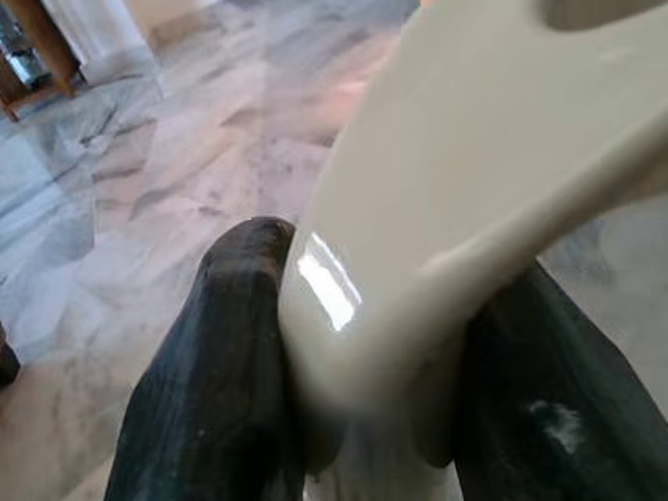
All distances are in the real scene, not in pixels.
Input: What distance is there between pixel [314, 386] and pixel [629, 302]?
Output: The actual distance between pixel [314, 386] and pixel [629, 302] is close to 104.6 cm.
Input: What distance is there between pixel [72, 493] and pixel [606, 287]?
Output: The actual distance between pixel [72, 493] and pixel [606, 287] is close to 95.5 cm.
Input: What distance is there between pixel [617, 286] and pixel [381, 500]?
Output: The actual distance between pixel [617, 286] and pixel [381, 500] is close to 105.0 cm.
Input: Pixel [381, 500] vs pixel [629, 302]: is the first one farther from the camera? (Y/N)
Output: N
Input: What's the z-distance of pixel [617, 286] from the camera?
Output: The camera sees pixel [617, 286] at a depth of 103.2 cm.
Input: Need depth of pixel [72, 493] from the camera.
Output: Pixel [72, 493] has a depth from the camera of 107.0 cm.
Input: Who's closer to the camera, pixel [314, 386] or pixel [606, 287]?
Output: Of pixel [606, 287] and pixel [314, 386], the one nearer the lens is pixel [314, 386].
